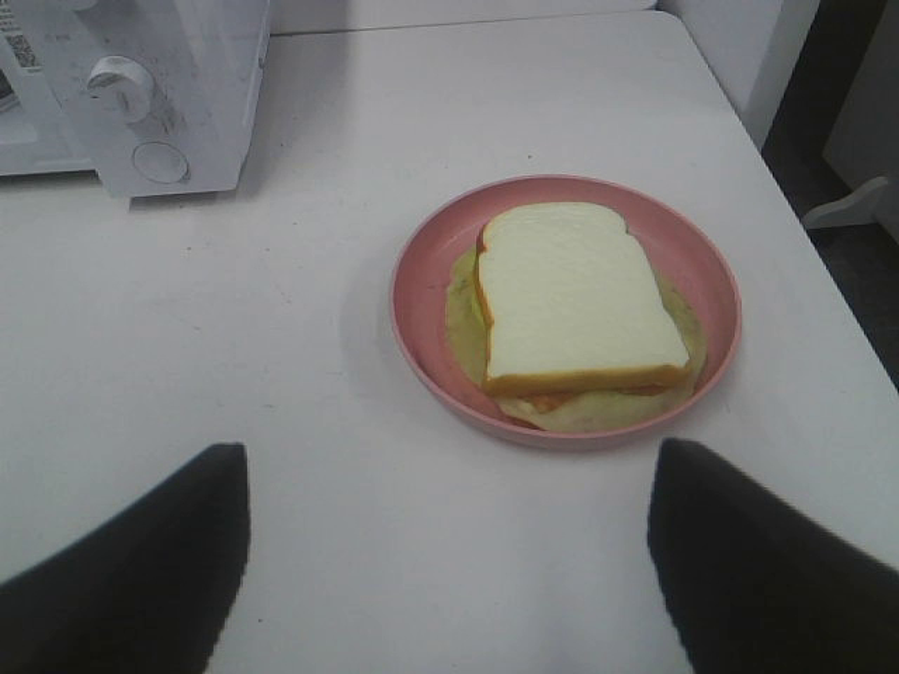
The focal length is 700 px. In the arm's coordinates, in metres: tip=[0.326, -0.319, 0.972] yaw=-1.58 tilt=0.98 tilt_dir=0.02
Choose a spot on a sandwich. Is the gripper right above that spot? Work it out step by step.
Sandwich: at (578, 302)
Going straight down, the gripper lands: below the picture
Gap right in the picture ≈ 0.071 m
Gap up in the picture ≈ 0.186 m
Picture right, in the arm's axes = (cos(yaw), sin(yaw)) = (cos(-1.58), sin(-1.58)) = (-0.009, -1.000)
Picture up, in the arm's axes = (-sin(yaw), cos(yaw)) = (1.000, -0.009)
Move = gap right × picture right + gap up × picture up = 0.071 × (-0.009, -1.000) + 0.186 × (1.000, -0.009) = (0.185, -0.073) m
New position = tip + move = (0.326, -0.319) + (0.185, -0.073) = (0.511, -0.392) m
Distance to move = √(0.185² + (-0.073)²) = 0.199 m
Lined up (within 0.02 m)? 0.199 ≥ 0.02, so no
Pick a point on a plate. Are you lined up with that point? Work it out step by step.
Plate: at (423, 288)
Going straight down, the gripper lands: below the picture
Gap right in the picture ≈ -0.017 m
Gap up in the picture ≈ 0.232 m
Picture right, in the arm's axes = (cos(yaw), sin(yaw)) = (cos(-1.58), sin(-1.58)) = (-0.009, -1.000)
Picture up, in the arm's axes = (-sin(yaw), cos(yaw)) = (1.000, -0.009)
Move = gap right × picture right + gap up × picture up = -0.017 × (-0.009, -1.000) + 0.232 × (1.000, -0.009) = (0.232, 0.015) m
New position = tip + move = (0.326, -0.319) + (0.232, 0.015) = (0.558, -0.304) m
Distance to move = √(0.232² + 0.015²) = 0.232 m
Lined up (within 0.02 m)? 0.232 ≥ 0.02, so no
